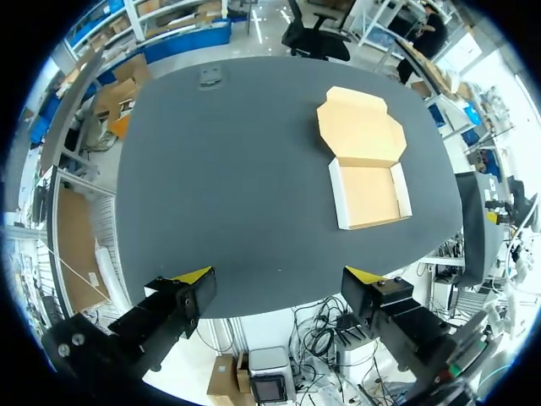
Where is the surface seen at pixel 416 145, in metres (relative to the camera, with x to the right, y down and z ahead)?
(0.479, -0.224, 0.450)

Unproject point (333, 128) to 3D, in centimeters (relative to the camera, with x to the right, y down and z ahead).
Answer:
(11.7, -17.1, 33.8)

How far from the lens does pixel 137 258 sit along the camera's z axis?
292 mm

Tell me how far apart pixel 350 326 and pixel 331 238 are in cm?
102.2

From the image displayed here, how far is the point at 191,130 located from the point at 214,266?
308 mm

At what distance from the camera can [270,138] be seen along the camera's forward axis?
1.224ft

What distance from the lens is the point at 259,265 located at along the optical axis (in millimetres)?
330

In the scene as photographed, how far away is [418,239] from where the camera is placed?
1.288 feet

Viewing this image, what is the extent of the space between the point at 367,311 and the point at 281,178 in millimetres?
316

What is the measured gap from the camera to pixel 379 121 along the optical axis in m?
0.360

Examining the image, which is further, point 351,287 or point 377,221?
point 377,221

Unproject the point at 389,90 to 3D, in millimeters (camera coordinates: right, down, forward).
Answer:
(441, -474, 483)

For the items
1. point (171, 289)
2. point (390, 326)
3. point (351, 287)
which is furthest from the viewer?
point (351, 287)

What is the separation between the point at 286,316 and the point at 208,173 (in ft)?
3.138

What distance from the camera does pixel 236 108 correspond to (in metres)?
0.375

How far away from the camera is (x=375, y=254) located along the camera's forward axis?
0.366 meters

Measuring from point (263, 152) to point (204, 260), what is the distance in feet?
0.826

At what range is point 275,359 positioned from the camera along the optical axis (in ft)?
2.474

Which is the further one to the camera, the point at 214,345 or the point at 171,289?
the point at 214,345

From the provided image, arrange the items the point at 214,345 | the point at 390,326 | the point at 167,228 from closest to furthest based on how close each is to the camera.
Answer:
the point at 390,326 < the point at 167,228 < the point at 214,345

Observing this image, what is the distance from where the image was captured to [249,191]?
349 mm

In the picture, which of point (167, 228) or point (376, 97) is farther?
point (376, 97)

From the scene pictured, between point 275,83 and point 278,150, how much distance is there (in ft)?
0.743
